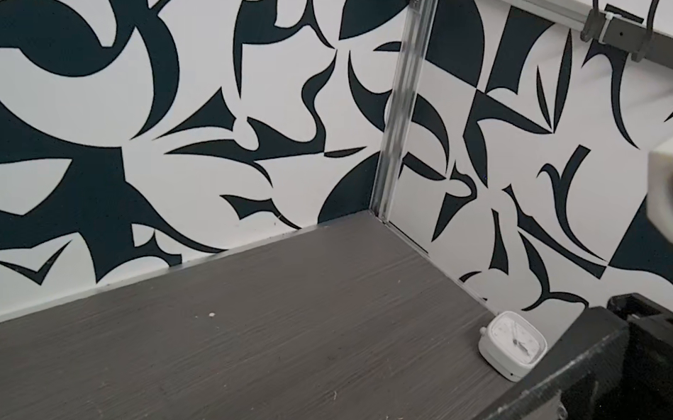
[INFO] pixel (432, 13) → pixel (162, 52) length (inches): 18
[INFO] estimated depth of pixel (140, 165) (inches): 28
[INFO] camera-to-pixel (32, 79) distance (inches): 24
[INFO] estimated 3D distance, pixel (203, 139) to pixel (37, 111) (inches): 8
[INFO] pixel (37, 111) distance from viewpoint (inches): 24
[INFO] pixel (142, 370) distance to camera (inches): 24
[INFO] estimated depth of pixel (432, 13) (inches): 34
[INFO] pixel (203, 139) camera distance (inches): 30
